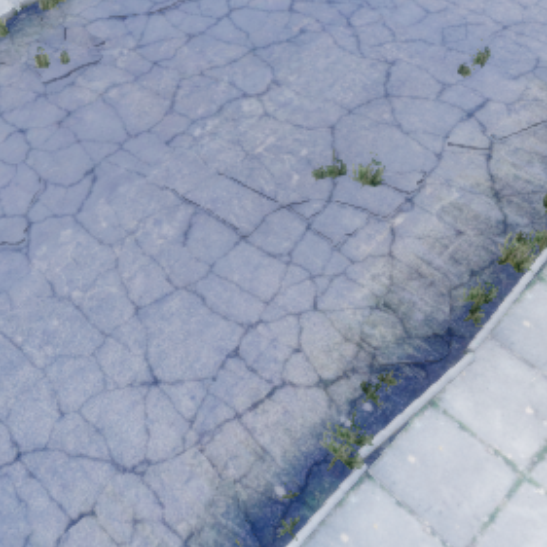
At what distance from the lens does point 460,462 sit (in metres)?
6.59

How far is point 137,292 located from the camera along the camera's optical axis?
735cm

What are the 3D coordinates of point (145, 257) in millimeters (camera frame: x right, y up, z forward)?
(-1622, 210, 7595)

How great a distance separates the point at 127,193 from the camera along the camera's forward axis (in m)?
8.09

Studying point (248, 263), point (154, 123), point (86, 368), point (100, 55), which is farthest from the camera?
point (100, 55)

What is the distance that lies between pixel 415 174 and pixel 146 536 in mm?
5309

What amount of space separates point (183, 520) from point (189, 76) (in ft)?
20.4

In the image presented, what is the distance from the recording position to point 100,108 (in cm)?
890

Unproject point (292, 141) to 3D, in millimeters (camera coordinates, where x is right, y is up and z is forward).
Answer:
(218, 1852, 8628)

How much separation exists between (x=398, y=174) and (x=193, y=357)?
3579 millimetres

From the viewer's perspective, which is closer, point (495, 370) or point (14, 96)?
point (495, 370)

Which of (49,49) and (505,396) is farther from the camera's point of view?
(49,49)

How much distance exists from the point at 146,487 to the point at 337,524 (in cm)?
181

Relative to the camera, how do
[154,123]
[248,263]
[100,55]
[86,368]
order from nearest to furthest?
[86,368] < [248,263] < [154,123] < [100,55]

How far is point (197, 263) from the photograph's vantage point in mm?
7582

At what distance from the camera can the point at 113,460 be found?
6.38 m

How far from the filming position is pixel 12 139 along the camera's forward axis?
337 inches

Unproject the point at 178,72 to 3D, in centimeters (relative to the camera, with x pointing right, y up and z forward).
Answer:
(-150, 313, 930)

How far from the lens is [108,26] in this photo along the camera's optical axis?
9882 mm

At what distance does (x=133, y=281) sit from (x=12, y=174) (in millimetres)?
2588

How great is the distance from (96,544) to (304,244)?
399 centimetres

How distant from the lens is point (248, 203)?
8.02m

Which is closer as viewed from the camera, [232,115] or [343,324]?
[343,324]
